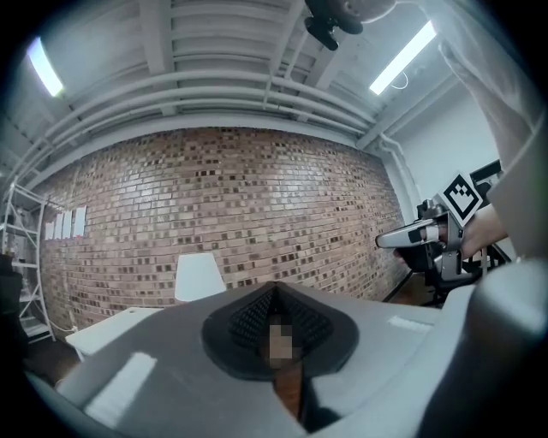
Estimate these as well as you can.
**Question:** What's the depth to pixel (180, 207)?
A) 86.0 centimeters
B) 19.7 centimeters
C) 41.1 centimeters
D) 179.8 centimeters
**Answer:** A

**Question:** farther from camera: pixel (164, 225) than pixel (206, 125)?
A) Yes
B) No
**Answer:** B

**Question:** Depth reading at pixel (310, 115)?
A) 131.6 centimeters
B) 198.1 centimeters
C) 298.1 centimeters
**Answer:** A

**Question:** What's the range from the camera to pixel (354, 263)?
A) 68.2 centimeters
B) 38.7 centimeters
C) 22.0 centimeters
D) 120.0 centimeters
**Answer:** D

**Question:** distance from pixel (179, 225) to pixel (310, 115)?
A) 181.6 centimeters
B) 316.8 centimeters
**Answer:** A

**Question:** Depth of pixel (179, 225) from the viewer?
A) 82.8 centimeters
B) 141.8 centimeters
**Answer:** A

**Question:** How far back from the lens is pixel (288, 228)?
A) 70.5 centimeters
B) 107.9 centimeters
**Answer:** B

